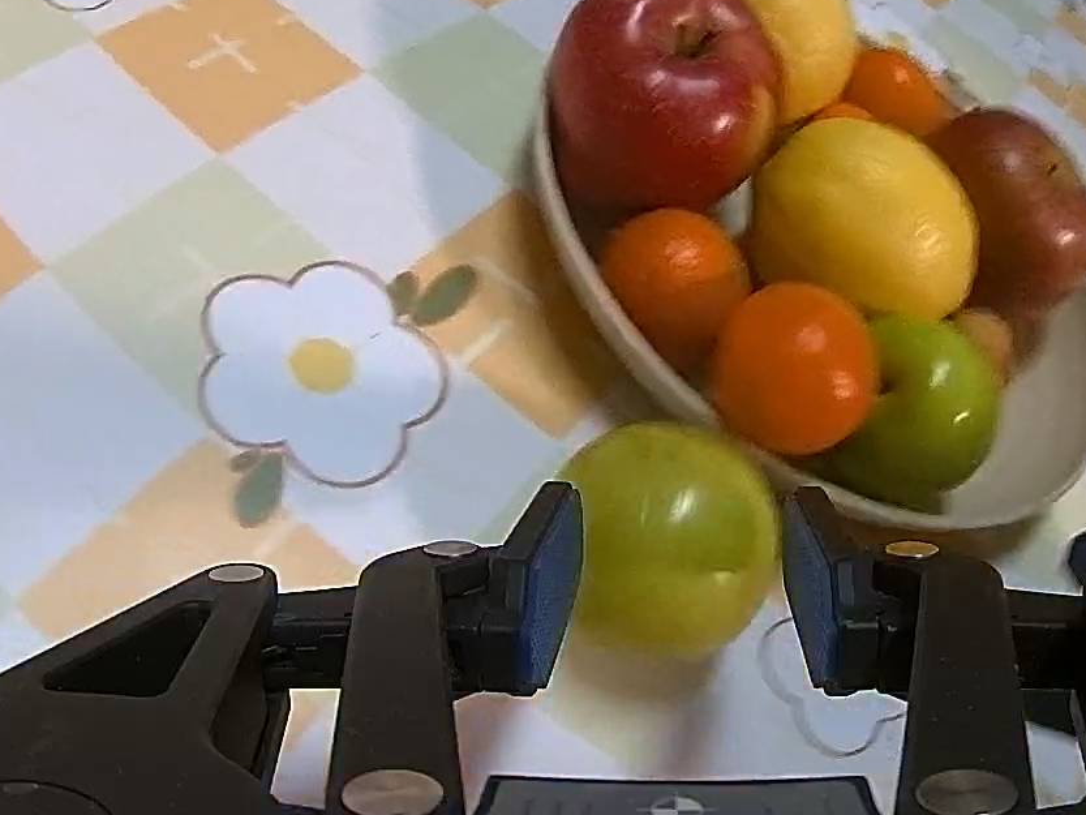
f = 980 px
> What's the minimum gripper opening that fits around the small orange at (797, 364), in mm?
Just about 35mm.
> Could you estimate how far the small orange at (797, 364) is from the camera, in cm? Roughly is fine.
20cm.
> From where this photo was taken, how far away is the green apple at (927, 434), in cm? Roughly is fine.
Approximately 21cm.
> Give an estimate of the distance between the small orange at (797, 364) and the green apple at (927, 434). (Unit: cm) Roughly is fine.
My estimate is 4cm.
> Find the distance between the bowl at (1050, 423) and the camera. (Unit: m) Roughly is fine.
The depth is 0.28m.
